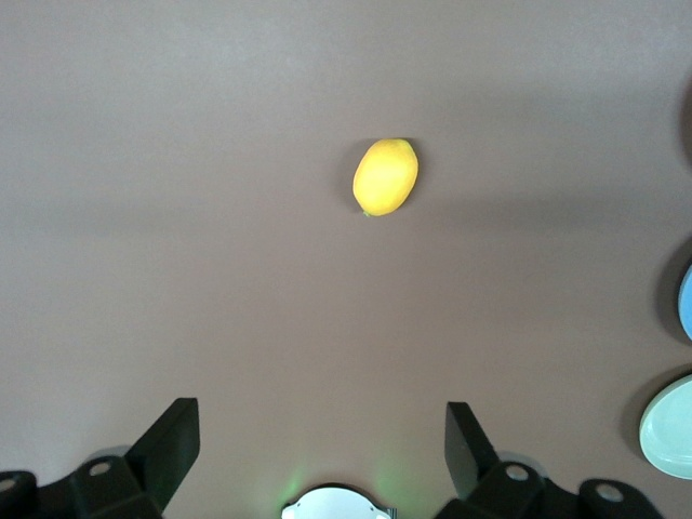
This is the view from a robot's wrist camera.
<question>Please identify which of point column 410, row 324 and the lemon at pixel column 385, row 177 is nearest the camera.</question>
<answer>The lemon at pixel column 385, row 177.</answer>
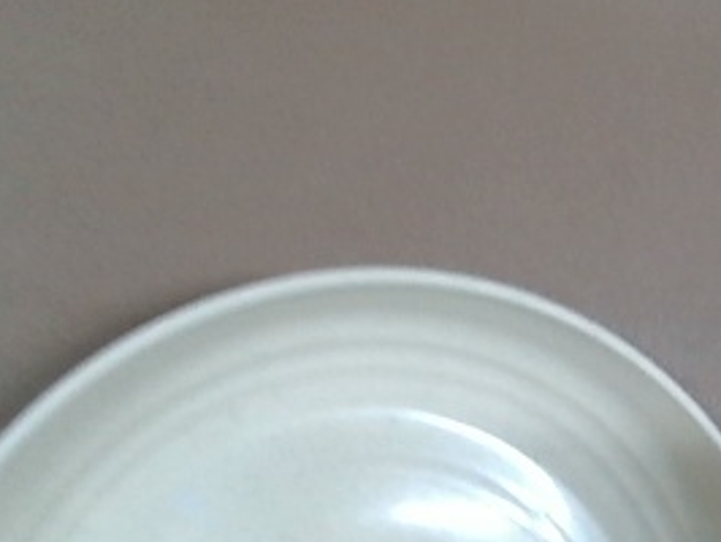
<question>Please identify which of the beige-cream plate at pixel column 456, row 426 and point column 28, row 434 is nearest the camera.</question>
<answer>Point column 28, row 434.</answer>
